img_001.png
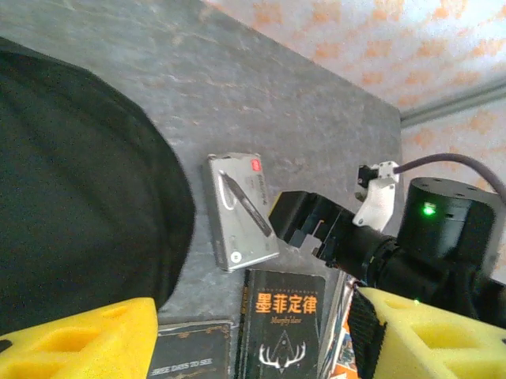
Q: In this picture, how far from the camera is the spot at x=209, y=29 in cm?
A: About 48.1 cm.
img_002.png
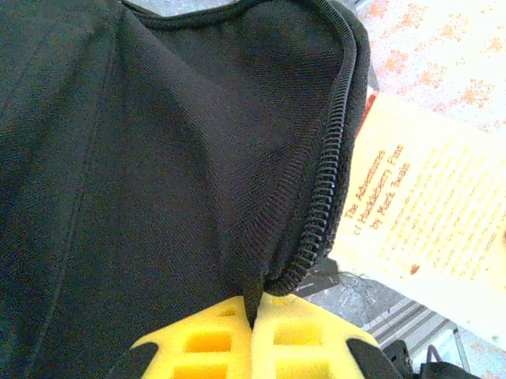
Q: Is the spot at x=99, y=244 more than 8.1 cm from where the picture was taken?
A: yep
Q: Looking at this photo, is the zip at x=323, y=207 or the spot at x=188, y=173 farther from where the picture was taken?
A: That would be the spot at x=188, y=173.
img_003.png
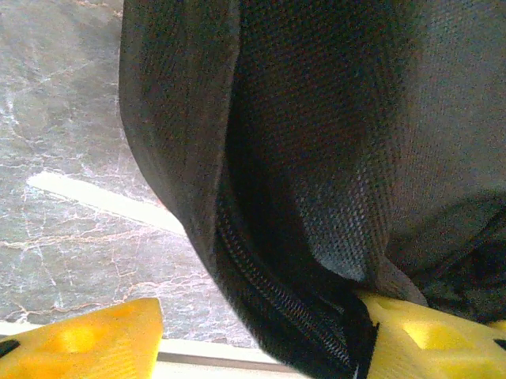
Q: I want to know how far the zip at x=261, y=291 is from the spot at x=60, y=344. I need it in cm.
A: I get 4.8 cm.
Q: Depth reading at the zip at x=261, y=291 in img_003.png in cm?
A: 8.2 cm, roughly.
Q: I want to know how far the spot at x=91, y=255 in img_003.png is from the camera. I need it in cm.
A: Somewhere near 17.7 cm.
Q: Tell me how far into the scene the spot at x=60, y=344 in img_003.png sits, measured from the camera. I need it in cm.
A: The depth is 6.9 cm.
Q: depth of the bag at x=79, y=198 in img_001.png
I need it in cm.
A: The depth is 29.5 cm.
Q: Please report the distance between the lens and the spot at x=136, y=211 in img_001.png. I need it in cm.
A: The camera is 31.8 cm from the spot at x=136, y=211 in img_001.png.
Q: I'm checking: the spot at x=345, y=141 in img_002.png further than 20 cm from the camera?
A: nope
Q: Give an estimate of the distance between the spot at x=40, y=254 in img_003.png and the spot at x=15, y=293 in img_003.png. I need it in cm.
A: I get 2.8 cm.
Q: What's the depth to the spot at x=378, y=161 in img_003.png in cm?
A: Its depth is about 7.1 cm.
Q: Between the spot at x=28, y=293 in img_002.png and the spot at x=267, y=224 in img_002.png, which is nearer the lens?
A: Pretty sure it's the spot at x=267, y=224 in img_002.png.
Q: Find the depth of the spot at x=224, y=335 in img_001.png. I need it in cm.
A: Close to 41.5 cm.
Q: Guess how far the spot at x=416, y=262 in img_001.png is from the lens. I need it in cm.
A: Roughly 26.5 cm from the viewpoint.
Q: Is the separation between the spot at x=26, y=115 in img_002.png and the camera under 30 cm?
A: yep
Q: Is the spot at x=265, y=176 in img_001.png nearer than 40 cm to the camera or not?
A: nope
